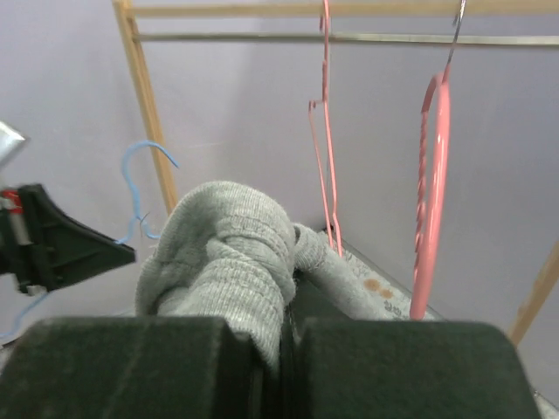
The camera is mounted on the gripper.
The depth offset of pixel (287, 60) relative to pixel (541, 203) is 9 inches.
